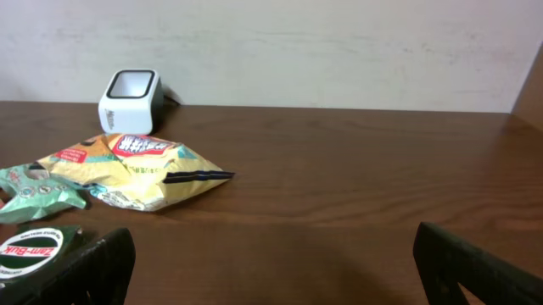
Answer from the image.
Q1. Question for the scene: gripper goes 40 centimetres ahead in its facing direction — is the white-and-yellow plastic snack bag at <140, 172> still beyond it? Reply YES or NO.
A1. NO

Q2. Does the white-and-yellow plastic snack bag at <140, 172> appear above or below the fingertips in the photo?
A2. above

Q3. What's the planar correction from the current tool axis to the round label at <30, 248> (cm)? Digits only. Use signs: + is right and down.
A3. [-22.5, 11.9]

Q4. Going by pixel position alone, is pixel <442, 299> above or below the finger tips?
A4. below

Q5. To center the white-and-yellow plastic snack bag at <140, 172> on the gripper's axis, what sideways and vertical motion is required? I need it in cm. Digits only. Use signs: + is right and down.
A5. [-15.5, 8.7]

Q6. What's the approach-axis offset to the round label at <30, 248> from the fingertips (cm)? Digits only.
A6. 12.2

